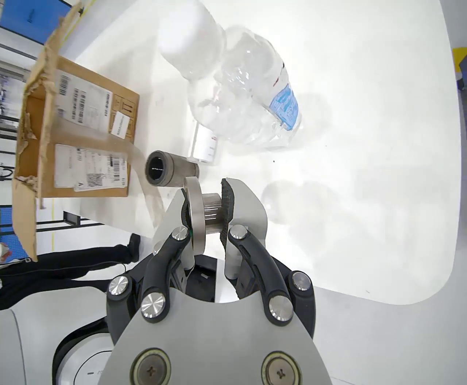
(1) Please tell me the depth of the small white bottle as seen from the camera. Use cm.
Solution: 25.3 cm
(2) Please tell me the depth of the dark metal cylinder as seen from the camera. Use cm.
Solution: 24.1 cm
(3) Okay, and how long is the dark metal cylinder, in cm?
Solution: 8.0 cm
